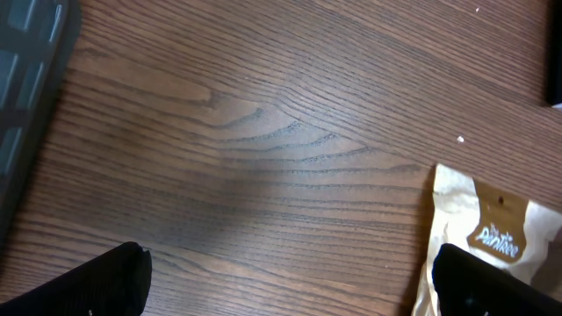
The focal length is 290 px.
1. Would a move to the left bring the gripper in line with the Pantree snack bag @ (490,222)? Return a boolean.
false
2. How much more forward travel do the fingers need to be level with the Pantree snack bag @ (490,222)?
Roughly 14.5 centimeters ahead of the tips.
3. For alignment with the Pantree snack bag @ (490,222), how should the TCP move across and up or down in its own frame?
Go 20.0 centimeters right and 10.1 centimeters down.
